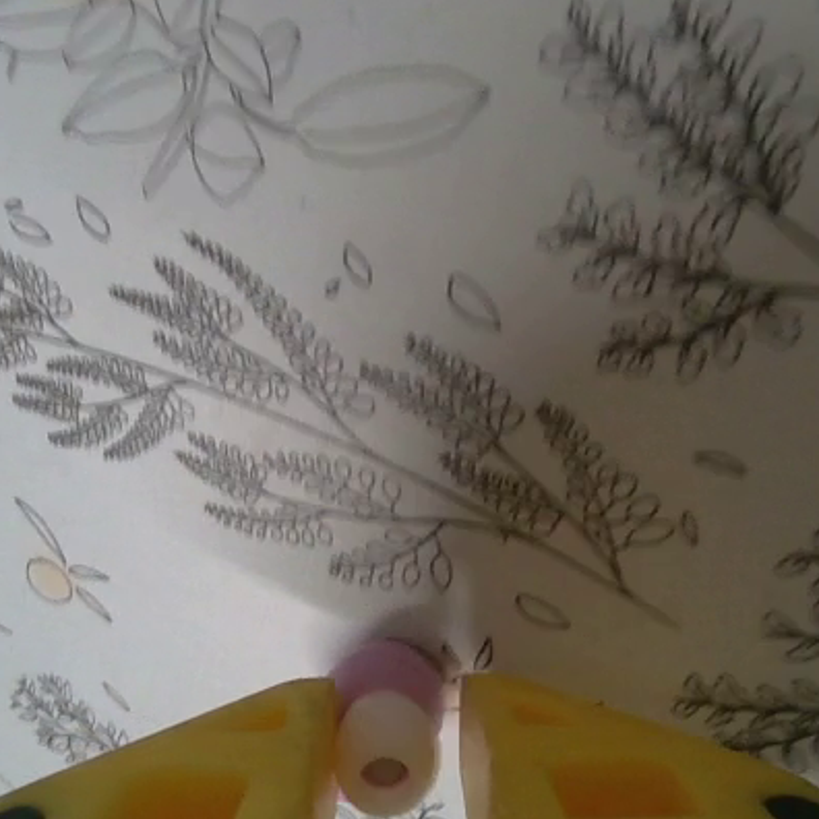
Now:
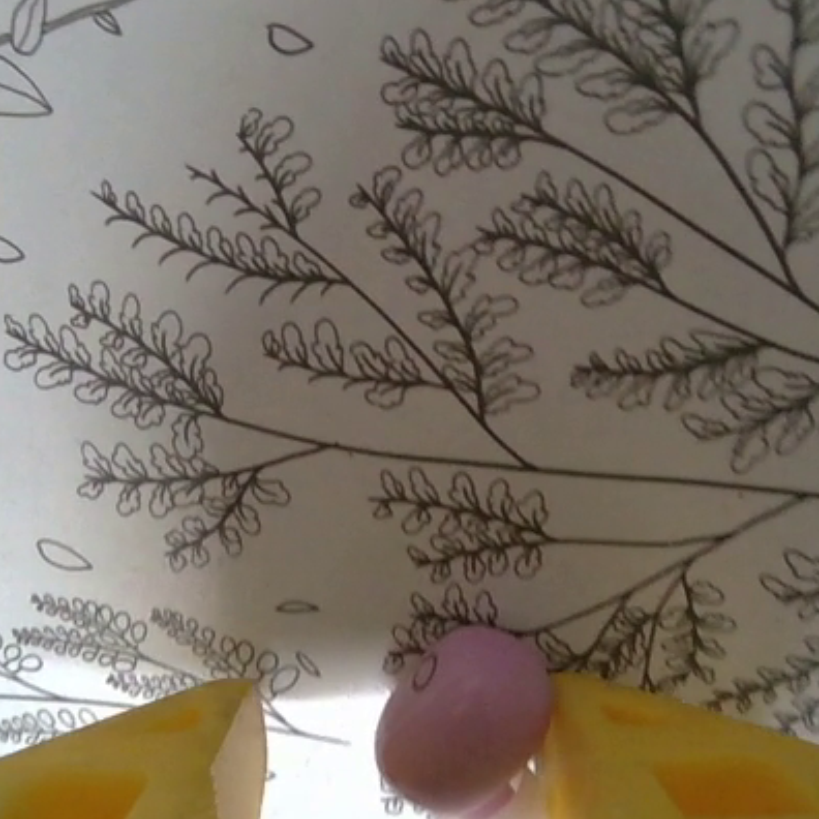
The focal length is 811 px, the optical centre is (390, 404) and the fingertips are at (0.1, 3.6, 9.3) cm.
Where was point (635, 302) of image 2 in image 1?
out of view
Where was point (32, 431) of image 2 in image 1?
[524, 144]
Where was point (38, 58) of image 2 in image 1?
out of view
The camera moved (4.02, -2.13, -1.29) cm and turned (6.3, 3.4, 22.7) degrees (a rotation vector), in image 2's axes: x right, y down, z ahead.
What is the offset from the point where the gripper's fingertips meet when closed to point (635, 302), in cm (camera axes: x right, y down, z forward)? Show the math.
In image 1: out of view, so can't triangulate
Estimated depth ~ 7.5 cm
Right of the camera = (x - centre x) * depth / focal length = (635 - 390) * 7.5 / 811 = 2.3 cm
Down from the camera = (y - centre y) * depth / focal length = (302 - 404) * 7.5 / 811 = -0.9 cm
Offset = (right, down, depth) - fingertips = (2.3, -0.9, 7.5) - (0.1, 3.6, 9.3) = (2.2, -4.5, -1.8) cm
Between the fingers? no
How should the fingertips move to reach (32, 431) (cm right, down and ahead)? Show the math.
In image 1: (524, 144)
Lens distortion: small
Without the rotation = (524, 144) rotated by (-6.3, -3.4, -22.7) degrees = (383, 217)
Shift in x = 383 - 32 = 351 px
Pixels from centre = 383 - 390 = -7 px
Depth = (focal length * move right - pixels from centre * move ahead) / shift = (811 * 4.02 - (-7) * (-1.29)) / 351 = (3260.22 - 9.03) / 351 = 3251.19 / 351 = 9.3 cm
Right of the camera = (x - centre x) * depth / focal length = (32 - 390) * 9.3 / 811 = -4.1 cm
Down from the camera = (y - centre y) * depth / focal length = (431 - 404) * 9.3 / 811 = 0.3 cm
Offset = (right, down, depth) - fingertips = (-4.1, 0.3, 9.3) - (0.1, 3.6, 9.3) = (-4.2, -3.3, 0.0) cm
Between the fingers? no
